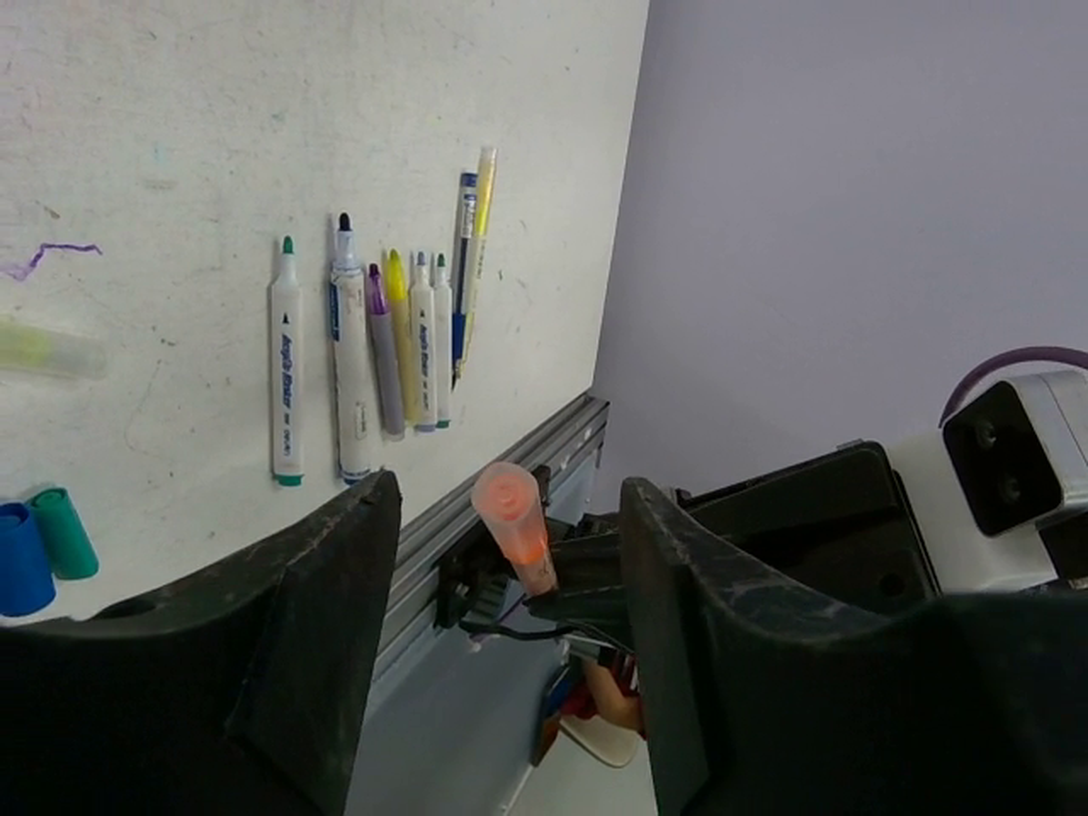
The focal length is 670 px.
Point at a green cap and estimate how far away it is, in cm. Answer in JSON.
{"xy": [70, 551], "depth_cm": 21.0}
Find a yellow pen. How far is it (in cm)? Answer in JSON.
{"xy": [395, 276], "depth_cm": 34.5}
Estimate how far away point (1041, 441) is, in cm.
18.8
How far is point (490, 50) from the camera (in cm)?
38.8
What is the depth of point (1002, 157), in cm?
60.0
